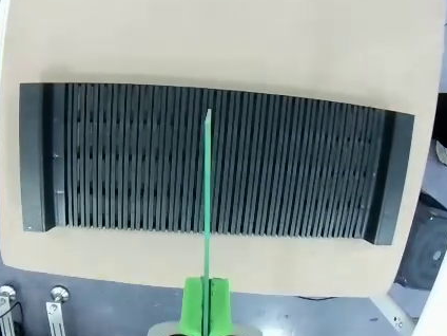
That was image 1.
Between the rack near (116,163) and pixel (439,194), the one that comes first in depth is the rack near (116,163).
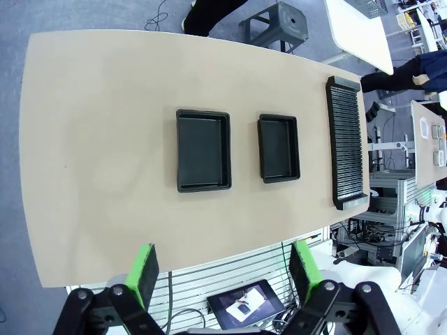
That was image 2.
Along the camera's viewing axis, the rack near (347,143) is 33.8 in out.
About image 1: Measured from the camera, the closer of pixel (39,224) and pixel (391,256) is pixel (39,224).
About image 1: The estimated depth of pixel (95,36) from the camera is 16.7 in.
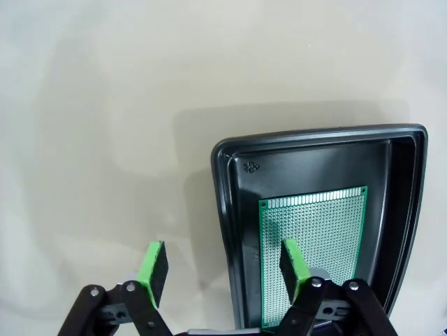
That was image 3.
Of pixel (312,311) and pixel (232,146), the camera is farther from pixel (232,146).
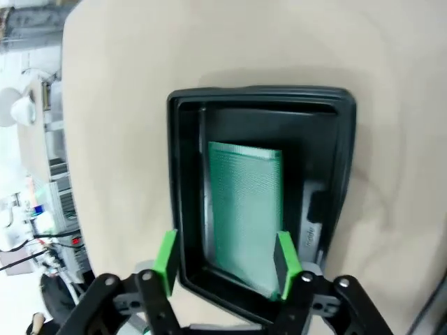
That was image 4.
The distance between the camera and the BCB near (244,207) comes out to 7.6 in.
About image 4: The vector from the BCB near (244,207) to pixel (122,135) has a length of 7.6 in.
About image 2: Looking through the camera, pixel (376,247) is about 64.5 in away.
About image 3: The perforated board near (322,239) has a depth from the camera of 6.6 in.
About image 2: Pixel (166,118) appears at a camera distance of 22.5 in.
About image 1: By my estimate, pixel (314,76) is 18.5 in from the camera.
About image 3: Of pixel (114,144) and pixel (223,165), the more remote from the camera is pixel (114,144).
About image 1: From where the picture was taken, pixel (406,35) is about 18.6 in away.
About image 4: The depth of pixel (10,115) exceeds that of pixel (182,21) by 36.3 in.
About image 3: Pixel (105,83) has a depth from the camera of 5.2 in.
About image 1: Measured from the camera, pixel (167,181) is 17.8 in away.
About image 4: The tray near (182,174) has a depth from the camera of 8.2 in.
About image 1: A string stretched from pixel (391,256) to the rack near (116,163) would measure 16.8 in.
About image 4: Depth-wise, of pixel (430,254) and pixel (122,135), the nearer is pixel (430,254).
